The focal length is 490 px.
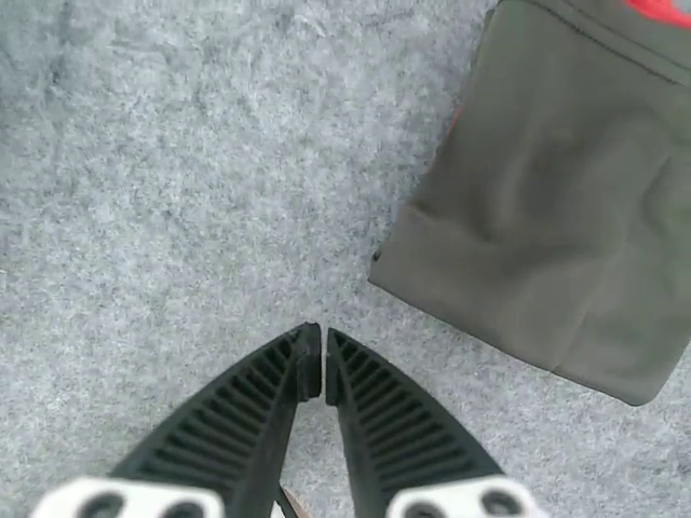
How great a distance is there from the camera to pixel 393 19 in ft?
0.800

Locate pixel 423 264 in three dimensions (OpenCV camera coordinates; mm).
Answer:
(34, 3, 244)

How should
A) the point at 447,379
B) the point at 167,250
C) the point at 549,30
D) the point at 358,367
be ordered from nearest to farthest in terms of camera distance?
the point at 358,367, the point at 549,30, the point at 167,250, the point at 447,379

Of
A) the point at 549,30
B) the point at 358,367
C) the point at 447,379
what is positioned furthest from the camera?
the point at 447,379

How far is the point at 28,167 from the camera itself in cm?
24.0

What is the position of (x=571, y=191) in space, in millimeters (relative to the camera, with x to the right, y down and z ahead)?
(104, -33, 236)

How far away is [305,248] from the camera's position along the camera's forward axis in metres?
0.260

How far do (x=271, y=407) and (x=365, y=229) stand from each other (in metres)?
0.167

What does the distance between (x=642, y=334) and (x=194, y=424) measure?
0.232 meters

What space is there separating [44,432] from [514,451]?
0.267 metres

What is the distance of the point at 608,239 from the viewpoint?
0.783 ft

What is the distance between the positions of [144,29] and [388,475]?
0.236 metres

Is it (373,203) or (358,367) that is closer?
(358,367)

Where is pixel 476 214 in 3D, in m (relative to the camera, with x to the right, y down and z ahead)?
(0.059, -0.022, 0.237)

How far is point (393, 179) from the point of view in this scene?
0.258 metres

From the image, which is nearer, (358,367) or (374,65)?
(358,367)

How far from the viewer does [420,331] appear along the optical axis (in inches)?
10.82

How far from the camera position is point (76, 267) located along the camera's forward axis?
9.86 inches

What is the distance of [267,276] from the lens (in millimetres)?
261

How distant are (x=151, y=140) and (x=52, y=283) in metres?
0.090

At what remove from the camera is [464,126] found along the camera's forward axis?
0.231 meters

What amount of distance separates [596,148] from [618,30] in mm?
54

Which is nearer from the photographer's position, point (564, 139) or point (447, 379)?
point (564, 139)
